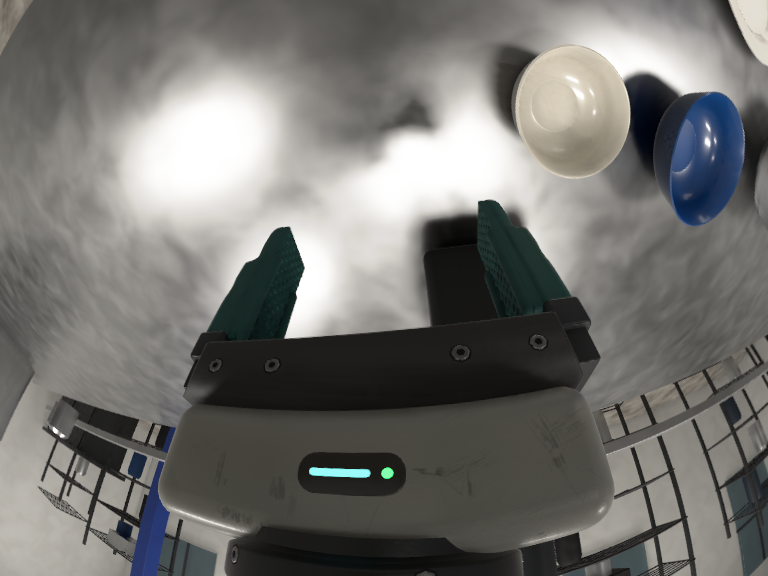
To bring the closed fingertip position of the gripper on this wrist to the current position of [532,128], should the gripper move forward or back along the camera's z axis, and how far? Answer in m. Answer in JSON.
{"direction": "forward", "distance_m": 0.021}

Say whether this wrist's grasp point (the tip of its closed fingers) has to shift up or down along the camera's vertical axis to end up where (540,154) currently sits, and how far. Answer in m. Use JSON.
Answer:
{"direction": "up", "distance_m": 0.064}

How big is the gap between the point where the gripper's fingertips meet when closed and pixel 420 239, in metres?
0.102

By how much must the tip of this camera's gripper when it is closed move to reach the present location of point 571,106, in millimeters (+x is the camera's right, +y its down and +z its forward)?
(134, -104, 8)

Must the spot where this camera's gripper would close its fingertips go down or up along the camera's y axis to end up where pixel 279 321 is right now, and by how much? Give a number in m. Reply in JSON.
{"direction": "down", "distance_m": 0.042}

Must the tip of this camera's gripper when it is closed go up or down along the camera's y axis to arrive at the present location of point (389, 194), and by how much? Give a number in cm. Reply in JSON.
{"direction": "up", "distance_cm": 4.5}

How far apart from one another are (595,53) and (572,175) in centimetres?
8.5

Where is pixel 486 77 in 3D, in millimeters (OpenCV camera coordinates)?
(69, -142, 161)

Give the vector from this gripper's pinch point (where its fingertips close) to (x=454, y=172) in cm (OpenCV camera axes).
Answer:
(5.2, -5.9, 5.8)

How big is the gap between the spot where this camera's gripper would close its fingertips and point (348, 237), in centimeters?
10.3

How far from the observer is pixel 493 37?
5.54 inches

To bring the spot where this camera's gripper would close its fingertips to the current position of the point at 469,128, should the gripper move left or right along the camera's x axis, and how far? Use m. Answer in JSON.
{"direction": "right", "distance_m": 0.060}

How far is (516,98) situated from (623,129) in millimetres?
87

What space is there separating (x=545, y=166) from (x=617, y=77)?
0.085 metres

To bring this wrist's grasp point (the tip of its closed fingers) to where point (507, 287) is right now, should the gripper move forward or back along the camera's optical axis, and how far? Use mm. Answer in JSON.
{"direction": "back", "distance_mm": 45}

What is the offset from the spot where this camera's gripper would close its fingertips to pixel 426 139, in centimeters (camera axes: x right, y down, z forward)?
(2.9, -7.8, 4.2)

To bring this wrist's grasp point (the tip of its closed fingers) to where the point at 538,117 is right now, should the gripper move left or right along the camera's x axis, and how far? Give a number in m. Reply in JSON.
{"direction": "right", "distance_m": 0.108}

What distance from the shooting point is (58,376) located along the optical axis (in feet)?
1.946

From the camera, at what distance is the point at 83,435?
5.692 ft

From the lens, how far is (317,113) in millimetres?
182
